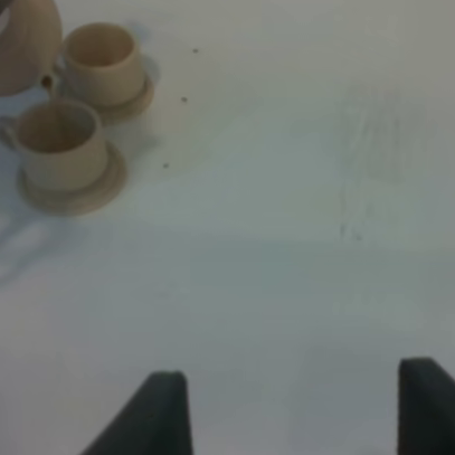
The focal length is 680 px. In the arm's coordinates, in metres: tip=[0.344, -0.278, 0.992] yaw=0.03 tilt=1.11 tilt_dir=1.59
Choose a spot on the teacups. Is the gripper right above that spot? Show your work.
Teacups: at (59, 142)
Going straight down, the gripper lands: below the picture
Offset right in the picture ~ -0.124 m
Offset up in the picture ~ 0.294 m
Picture right, in the arm's axes = (cos(yaw), sin(yaw)) = (cos(0.03), sin(0.03)) = (1.000, 0.030)
Picture up, in the arm's axes = (-sin(yaw), cos(yaw)) = (-0.030, 1.000)
Move = offset right * picture right + offset up * picture up = -0.124 * (1.000, 0.030) + 0.294 * (-0.030, 1.000) = (-0.133, 0.290) m
New position = tip + move = (0.344, -0.278) + (-0.133, 0.290) = (0.211, 0.012) m
Length of the move = sqrt((-0.133)**2 + 0.290**2) = 0.319 m
Lined up (within 0.02 m)? 0.319 >= 0.02, so no
